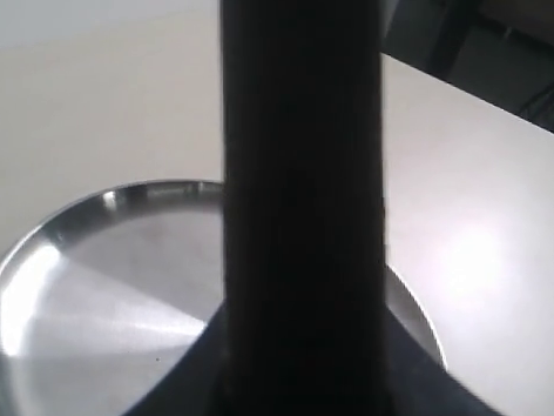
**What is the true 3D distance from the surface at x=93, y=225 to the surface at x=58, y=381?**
~0.106 metres.

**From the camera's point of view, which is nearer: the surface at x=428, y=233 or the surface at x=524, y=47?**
The surface at x=428, y=233.

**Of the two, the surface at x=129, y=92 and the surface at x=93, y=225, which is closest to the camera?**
The surface at x=93, y=225.

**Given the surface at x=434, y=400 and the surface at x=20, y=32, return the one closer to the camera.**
The surface at x=434, y=400.

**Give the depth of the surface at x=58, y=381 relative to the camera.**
~0.282 metres.

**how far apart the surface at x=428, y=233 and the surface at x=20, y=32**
~0.400 metres.

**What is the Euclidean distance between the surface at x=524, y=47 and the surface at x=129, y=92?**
~3.194 metres.

